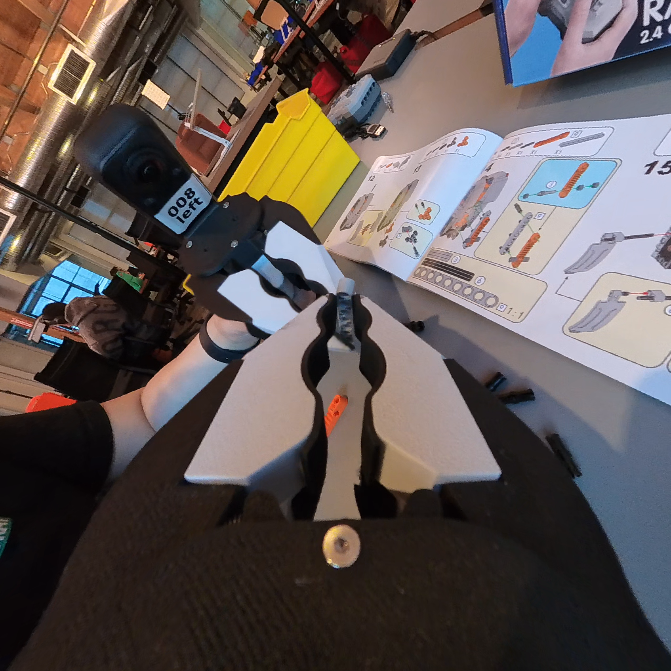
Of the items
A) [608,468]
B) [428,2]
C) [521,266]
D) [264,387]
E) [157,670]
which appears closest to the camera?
[157,670]

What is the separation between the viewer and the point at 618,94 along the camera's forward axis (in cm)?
16.7

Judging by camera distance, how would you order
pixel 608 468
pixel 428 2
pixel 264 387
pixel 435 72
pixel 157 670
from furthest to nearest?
1. pixel 428 2
2. pixel 435 72
3. pixel 608 468
4. pixel 264 387
5. pixel 157 670

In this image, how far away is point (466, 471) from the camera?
65mm

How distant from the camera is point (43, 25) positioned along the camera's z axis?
4.134 meters

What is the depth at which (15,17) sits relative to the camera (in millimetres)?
3794

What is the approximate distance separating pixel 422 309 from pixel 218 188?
1.576m

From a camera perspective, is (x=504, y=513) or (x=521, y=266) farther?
(x=521, y=266)

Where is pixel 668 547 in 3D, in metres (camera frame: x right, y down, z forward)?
(0.101, 0.064, 0.095)

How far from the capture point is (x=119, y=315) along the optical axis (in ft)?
9.006

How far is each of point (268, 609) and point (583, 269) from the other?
6.79 inches

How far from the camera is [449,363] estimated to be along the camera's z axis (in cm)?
9.2

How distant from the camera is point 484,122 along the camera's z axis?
0.807 feet

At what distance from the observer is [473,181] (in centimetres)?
22.5

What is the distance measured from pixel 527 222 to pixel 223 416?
0.601 ft

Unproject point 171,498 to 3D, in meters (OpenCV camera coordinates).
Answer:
(-0.031, 0.031, 0.063)

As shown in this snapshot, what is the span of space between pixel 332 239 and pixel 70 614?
35.1 cm

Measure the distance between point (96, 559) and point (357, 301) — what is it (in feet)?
0.321

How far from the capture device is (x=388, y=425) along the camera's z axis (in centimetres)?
7.5

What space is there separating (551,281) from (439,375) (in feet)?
0.349

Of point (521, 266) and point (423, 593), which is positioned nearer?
point (423, 593)

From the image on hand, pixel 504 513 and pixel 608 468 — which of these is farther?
pixel 608 468

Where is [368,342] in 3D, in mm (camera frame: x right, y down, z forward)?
(10, 2, 102)
